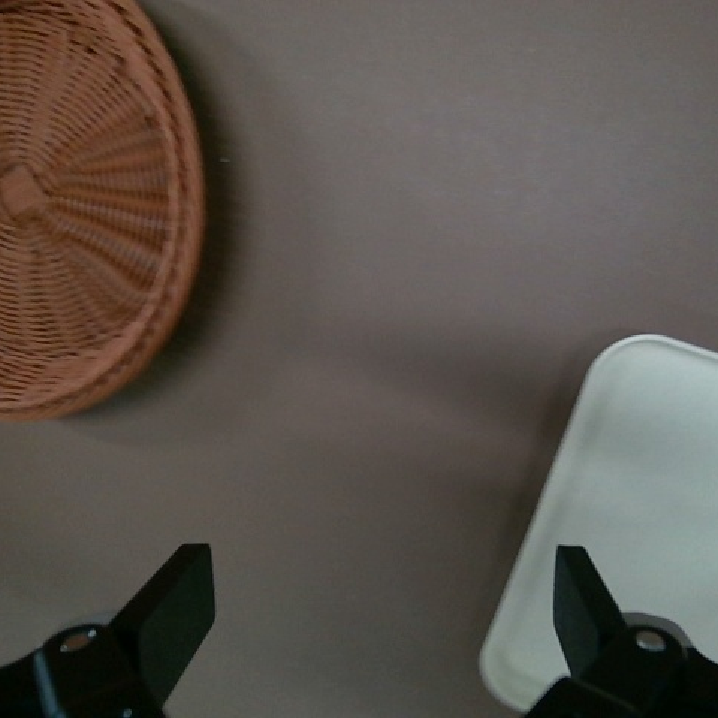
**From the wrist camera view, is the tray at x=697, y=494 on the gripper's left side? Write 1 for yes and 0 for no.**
0

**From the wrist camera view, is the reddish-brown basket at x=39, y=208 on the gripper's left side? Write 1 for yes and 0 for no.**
1

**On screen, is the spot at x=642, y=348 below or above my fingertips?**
above

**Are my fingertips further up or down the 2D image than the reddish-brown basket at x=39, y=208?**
down

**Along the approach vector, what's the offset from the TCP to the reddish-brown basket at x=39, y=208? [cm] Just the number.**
24.6

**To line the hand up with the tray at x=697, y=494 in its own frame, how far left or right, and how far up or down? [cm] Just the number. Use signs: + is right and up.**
17.6, -5.7

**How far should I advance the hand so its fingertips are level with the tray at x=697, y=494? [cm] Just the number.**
18.1

